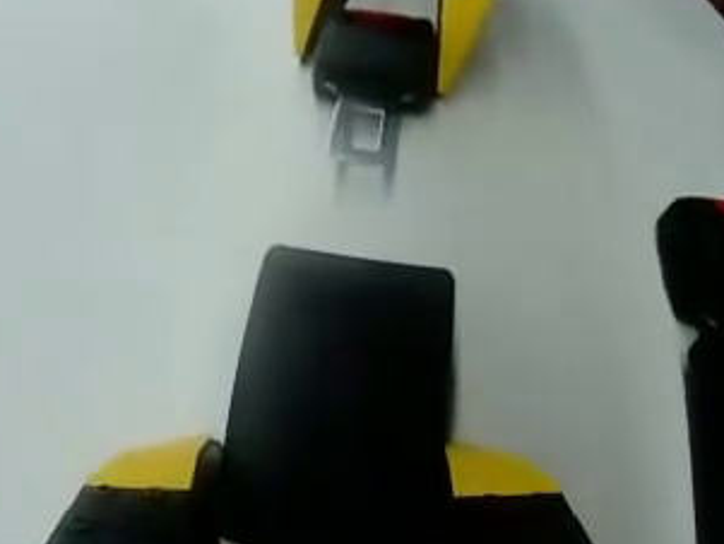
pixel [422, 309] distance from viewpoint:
12cm.
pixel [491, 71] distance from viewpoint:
23cm.
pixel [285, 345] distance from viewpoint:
11cm.
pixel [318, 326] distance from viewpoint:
12cm.
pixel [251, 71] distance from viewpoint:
22cm.
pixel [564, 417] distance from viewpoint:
14cm.
